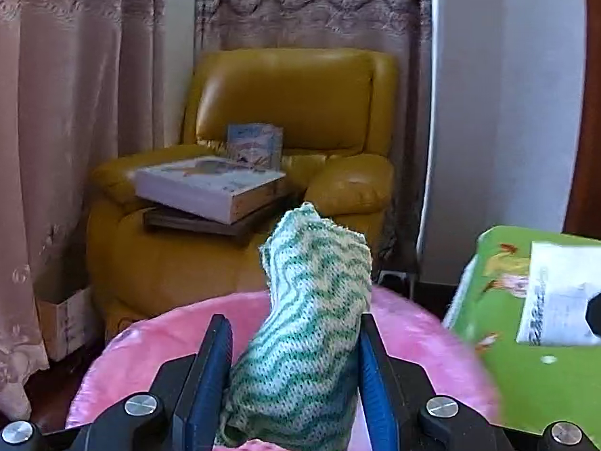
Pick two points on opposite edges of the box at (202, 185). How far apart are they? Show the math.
True span ≈ 37.8 cm
Endpoints: (137, 170), (270, 202)
Span in pixels = √((270 - 137)² + (202 - 170)²) = 137 px
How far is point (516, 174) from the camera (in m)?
1.215
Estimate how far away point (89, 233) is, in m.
1.151
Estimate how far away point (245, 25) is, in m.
1.784
